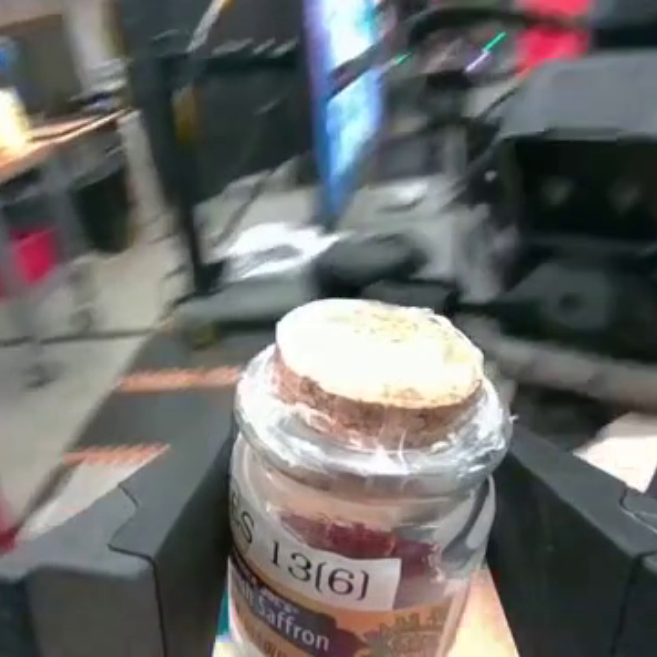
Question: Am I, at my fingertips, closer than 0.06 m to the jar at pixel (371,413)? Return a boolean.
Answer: True

